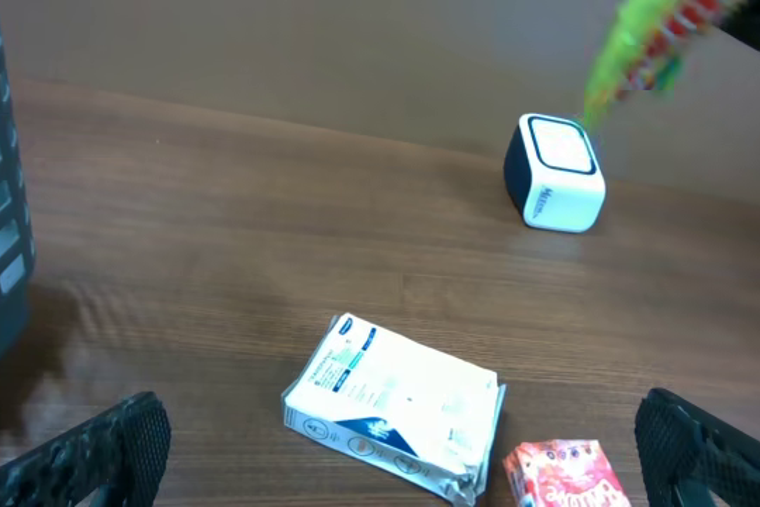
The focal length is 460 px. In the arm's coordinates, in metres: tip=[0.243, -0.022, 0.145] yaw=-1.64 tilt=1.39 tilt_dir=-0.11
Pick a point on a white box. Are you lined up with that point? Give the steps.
White box: pixel (396, 403)
Spot straight below the gripper: below the image
Offset right in the image ≈ 0.025 m
Offset up in the image ≈ 0.100 m
Image right, in the arm's axes = (cos(yaw), sin(yaw)) = (cos(-1.64), sin(-1.64)) = (-0.069, -0.998)
Image up, in the arm's axes = (-sin(yaw), cos(yaw)) = (0.998, -0.069)
Move = offset right × image right + offset up × image up = 0.025 × (-0.069, -0.998) + 0.100 × (0.998, -0.069) = (0.098, -0.032) m
Goal = tip + move = (0.243, -0.022) + (0.098, -0.032) = (0.341, -0.054) m
Length of the move = √(0.098² + (-0.032)²) = 0.103 m
Lined up (within 0.02 m)? 0.103 ≥ 0.02, so no
